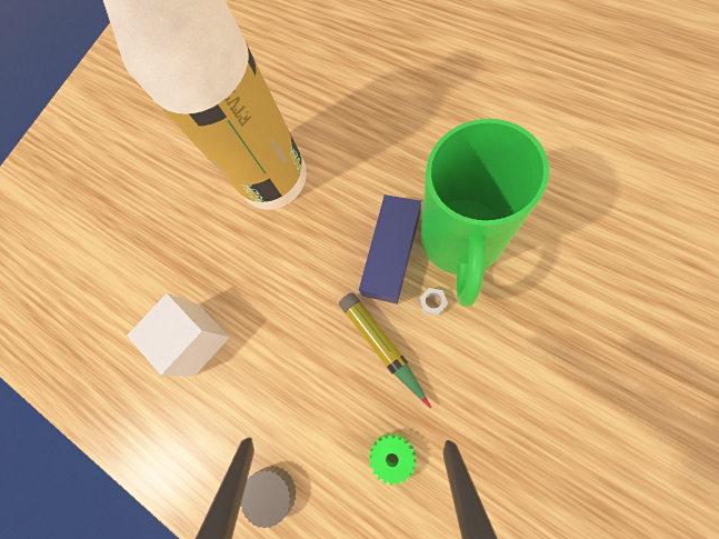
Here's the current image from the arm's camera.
Q1. Does the cube at (178, 337) sit on the left-hand side of the gripper in this picture? Yes or no?
A1. yes

Q2. Is the bottle at (211, 91) positioned to the left or right of the gripper in this frame?
A2. left

Q3. Does the gear at (388, 467) sit on the left-hand side of the gripper in this picture? Yes or no?
A3. no

Q4. Is the gripper's aim off the nut at (436, 293) by no more than 4 cm? Yes or no?
A4. no

Q5. How far do the fingertips need to slide left or right to match up with the cap at (268, 497)? Report lengths in cm. Leave out the unit. Use signs: + is right.
A5. -6.1

Q6. Measure the sideways offset of the marker at (381, 343) from the jaws. Report lengths in cm. Leave out the unit. Positive means right.
A6. 2.4

